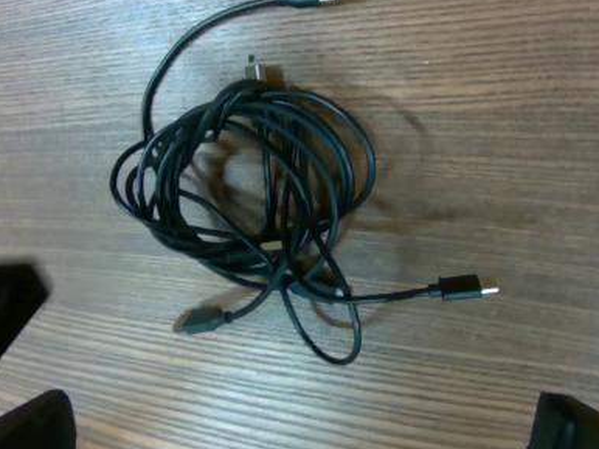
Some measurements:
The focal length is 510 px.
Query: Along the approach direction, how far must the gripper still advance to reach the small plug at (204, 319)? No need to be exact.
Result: 7 inches
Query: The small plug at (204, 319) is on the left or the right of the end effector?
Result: left
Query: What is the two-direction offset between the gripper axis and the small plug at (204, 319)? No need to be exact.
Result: 3 inches left / 4 inches down
